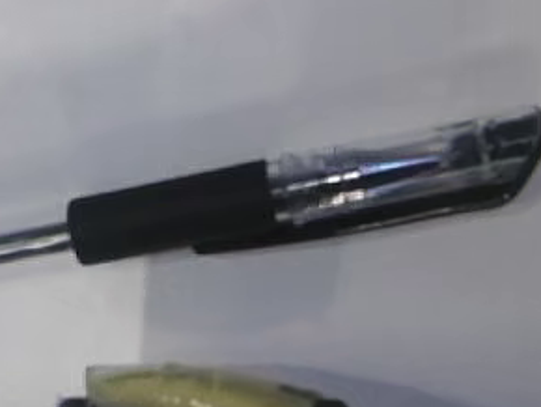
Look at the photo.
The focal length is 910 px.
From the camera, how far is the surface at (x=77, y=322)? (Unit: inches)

5.6 inches.

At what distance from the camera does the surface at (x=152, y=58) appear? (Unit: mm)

134 millimetres.

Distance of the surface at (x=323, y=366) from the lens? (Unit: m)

0.142 metres.

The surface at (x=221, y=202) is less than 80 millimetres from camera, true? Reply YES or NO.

NO.

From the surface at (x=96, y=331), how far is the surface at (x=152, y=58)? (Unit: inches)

1.7 inches.

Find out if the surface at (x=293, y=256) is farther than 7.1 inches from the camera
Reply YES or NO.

NO.

